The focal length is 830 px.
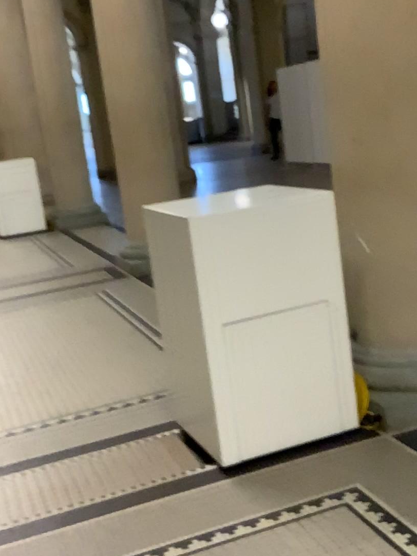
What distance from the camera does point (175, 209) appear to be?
3.11 m

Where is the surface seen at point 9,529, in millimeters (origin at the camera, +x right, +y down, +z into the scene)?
(-699, 883, 2959)

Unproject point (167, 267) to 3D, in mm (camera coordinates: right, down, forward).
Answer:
(-158, -42, 3224)

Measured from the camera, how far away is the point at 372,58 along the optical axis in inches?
128

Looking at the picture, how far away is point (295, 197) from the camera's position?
3175 millimetres

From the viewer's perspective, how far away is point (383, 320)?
3.49m

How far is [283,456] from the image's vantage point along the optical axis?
325cm

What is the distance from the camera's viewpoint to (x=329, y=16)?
10.7ft

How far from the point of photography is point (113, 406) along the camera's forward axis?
4067mm

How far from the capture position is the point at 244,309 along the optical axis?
3.12 meters

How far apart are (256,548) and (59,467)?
1.13 metres

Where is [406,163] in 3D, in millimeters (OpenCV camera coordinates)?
(795, -461, 3303)

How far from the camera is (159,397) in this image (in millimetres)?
4072

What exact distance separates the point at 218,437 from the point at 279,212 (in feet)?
2.91
